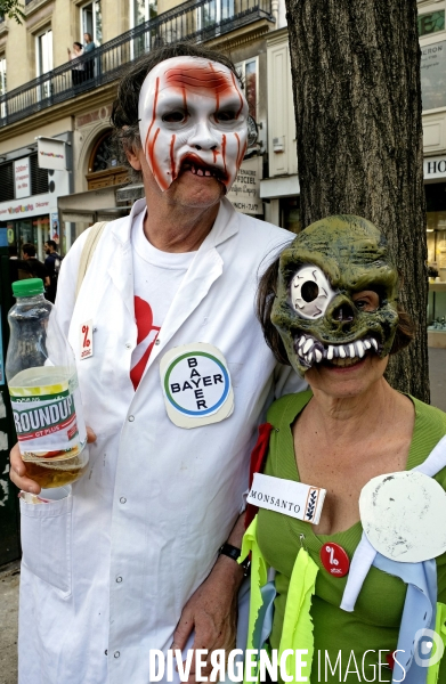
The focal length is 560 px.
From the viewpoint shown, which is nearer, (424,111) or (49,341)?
(49,341)

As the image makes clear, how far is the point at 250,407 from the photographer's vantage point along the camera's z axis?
1.43 metres

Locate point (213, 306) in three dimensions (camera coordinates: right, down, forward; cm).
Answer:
(-2, -9, 147)

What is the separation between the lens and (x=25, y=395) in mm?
1283

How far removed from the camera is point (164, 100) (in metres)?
1.51

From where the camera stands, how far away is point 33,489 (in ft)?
4.48

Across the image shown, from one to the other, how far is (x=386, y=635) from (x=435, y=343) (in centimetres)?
805

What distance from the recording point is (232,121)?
156 centimetres

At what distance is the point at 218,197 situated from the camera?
1523 millimetres

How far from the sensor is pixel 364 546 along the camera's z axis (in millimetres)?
1132

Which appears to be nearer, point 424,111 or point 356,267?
point 356,267

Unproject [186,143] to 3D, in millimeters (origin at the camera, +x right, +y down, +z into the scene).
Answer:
(-98, -533, 1506)

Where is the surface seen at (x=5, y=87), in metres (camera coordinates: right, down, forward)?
(-7.16, -8.38, 18.50)

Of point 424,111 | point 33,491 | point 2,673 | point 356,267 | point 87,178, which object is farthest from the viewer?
point 87,178

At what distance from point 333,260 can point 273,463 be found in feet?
1.67

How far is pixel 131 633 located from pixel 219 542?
0.31 metres

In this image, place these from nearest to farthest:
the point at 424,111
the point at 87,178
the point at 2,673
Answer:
the point at 2,673 < the point at 424,111 < the point at 87,178

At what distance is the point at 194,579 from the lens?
4.70 ft

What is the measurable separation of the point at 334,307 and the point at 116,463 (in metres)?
0.70

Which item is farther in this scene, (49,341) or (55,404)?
(49,341)

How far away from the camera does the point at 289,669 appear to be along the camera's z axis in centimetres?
123

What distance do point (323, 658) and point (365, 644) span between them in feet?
0.32

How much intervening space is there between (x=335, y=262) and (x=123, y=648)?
1.08 meters
